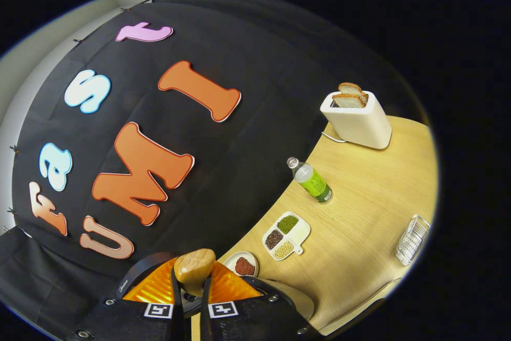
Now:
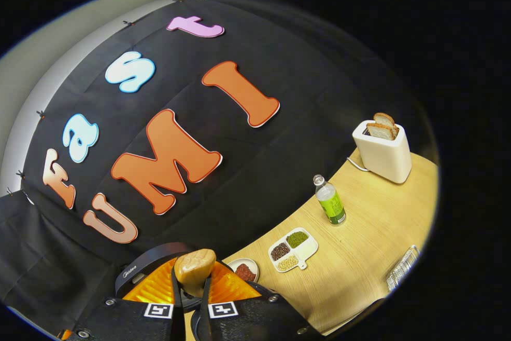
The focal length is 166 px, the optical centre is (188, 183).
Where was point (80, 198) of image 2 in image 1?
[71, 224]
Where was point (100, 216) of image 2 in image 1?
[94, 237]
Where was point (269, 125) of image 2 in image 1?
[234, 117]
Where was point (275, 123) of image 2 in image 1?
[240, 113]
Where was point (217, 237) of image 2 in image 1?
[211, 236]
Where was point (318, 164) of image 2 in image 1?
[294, 144]
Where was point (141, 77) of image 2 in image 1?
[99, 95]
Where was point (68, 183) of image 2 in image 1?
[57, 212]
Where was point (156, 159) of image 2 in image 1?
[131, 173]
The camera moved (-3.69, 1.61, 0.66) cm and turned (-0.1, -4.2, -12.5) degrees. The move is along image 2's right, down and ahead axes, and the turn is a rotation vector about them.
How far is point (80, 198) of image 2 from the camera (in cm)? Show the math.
Same point in image 1: (71, 224)
Lens distortion: too large to triangulate
Depth by eye ≈ 74.0 cm
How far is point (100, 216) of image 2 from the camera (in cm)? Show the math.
Same point in image 1: (94, 237)
Lens distortion: too large to triangulate
Depth by eye ≈ 76.7 cm
